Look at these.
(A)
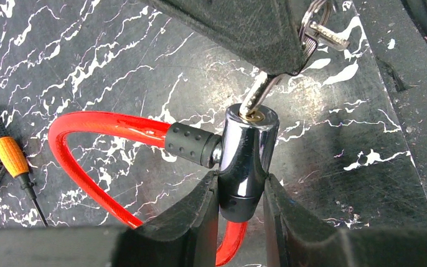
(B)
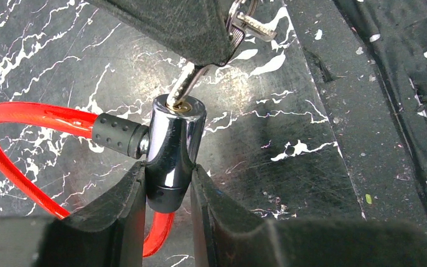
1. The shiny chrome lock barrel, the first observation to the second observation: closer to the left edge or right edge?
Left edge
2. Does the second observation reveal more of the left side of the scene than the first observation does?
No
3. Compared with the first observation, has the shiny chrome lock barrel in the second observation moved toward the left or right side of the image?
Left
